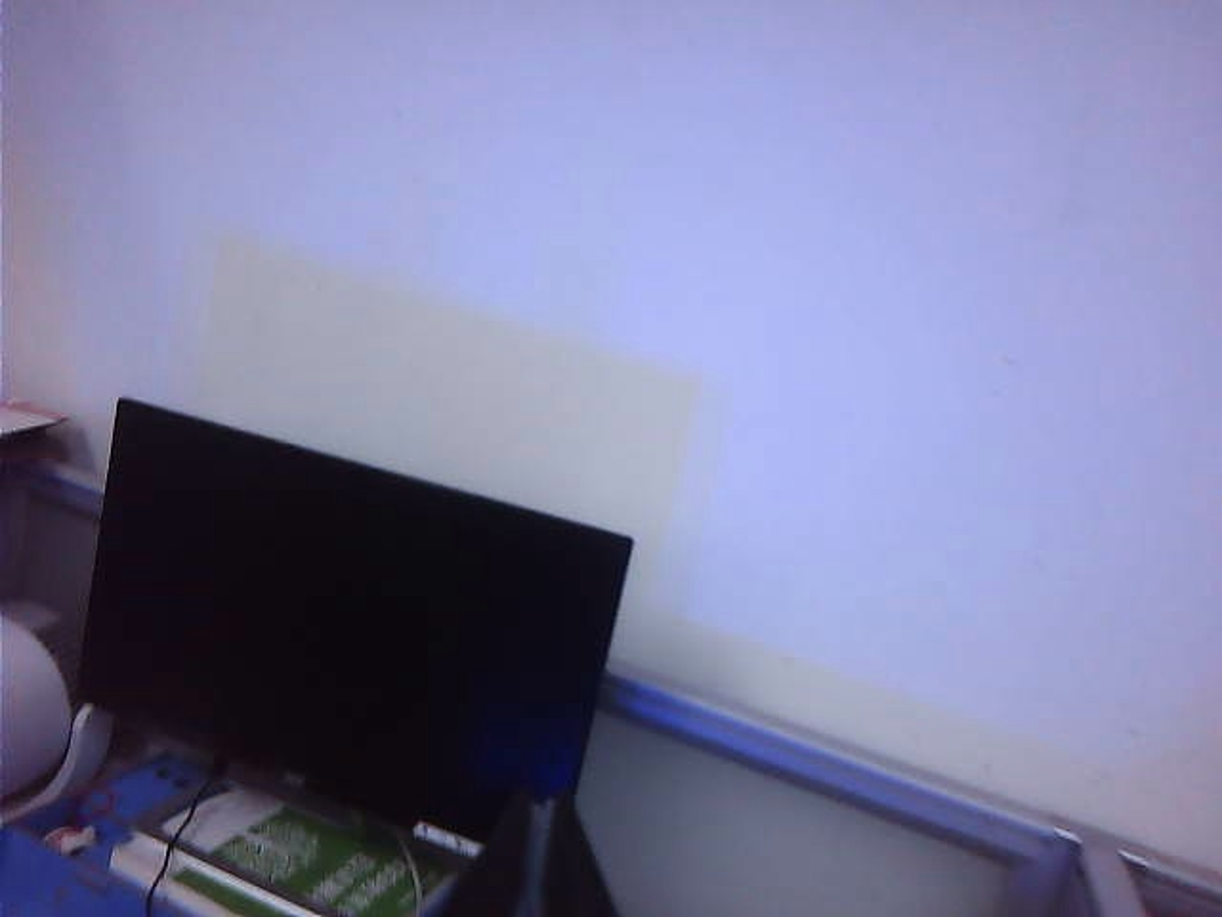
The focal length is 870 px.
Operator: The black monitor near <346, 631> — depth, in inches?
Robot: 31.8 inches, roughly.
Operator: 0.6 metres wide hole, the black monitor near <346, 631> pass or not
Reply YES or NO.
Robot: YES
